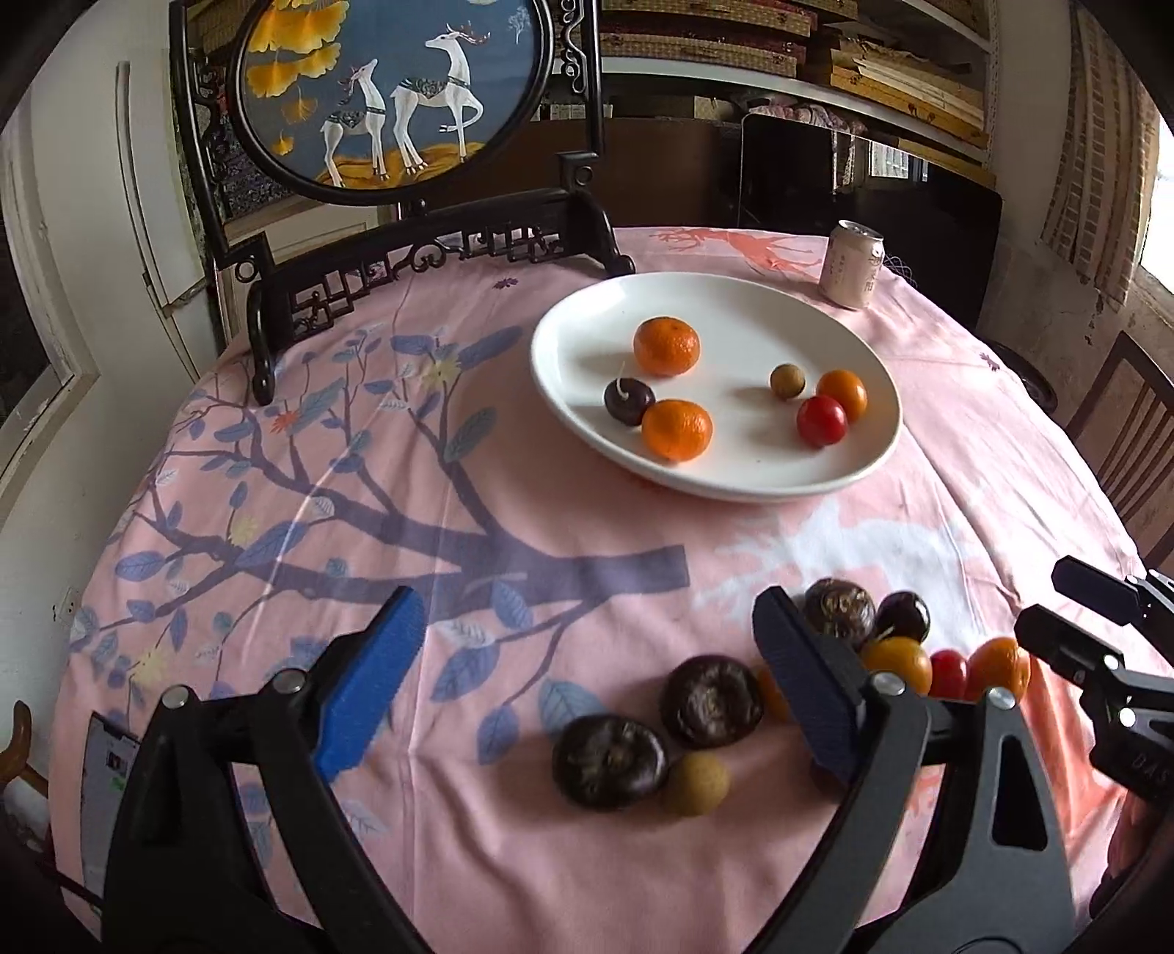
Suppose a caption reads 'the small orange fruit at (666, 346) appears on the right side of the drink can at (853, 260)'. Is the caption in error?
Yes
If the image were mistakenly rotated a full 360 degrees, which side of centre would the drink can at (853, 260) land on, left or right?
Right
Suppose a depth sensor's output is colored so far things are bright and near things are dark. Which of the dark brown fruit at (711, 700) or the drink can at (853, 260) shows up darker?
The dark brown fruit
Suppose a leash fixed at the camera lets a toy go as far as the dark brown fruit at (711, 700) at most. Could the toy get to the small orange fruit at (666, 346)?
No
